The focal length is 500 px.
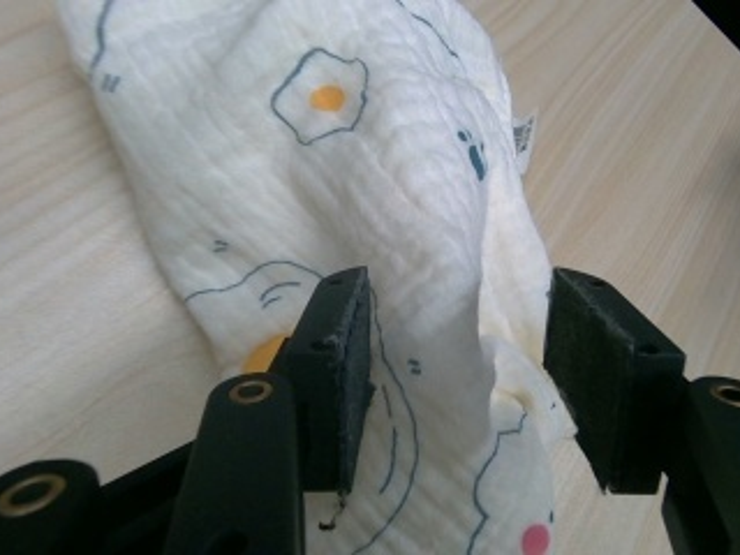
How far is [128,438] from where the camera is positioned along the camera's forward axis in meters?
0.130

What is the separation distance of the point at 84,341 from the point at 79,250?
2.5 centimetres

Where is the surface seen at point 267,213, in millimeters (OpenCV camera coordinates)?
(-26, -16, 131)

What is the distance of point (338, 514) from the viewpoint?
0.092 metres

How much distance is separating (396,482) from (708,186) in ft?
0.756

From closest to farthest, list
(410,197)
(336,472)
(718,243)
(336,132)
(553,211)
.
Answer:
(336,472) < (410,197) < (336,132) < (553,211) < (718,243)

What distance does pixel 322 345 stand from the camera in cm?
7.3

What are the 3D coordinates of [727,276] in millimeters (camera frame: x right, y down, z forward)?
(167, -1, 219)

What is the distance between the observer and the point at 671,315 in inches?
7.86

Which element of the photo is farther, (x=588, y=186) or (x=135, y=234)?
(x=588, y=186)

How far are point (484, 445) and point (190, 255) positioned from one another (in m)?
0.089

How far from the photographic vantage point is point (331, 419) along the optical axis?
0.073 meters

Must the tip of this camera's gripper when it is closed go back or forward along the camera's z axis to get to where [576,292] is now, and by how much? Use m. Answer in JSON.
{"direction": "back", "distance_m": 0.024}

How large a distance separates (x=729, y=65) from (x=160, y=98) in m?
0.315

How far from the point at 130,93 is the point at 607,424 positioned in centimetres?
13.6

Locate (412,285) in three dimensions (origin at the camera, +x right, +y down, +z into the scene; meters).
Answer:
(0.008, 0.001, 0.090)

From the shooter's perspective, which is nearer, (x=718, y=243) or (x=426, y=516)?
(x=426, y=516)

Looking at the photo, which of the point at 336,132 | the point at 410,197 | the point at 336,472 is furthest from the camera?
the point at 336,132

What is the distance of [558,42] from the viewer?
237mm

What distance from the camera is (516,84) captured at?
21.7cm

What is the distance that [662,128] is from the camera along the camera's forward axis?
0.240m

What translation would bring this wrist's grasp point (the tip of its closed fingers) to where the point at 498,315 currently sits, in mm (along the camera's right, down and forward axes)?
(11, 2, 9)

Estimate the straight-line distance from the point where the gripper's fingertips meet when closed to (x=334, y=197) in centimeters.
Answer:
3.8

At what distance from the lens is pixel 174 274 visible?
0.139 m

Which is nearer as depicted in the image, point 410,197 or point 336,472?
point 336,472

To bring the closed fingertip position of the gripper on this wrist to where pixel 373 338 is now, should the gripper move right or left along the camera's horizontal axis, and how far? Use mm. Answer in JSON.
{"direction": "left", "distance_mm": 19}
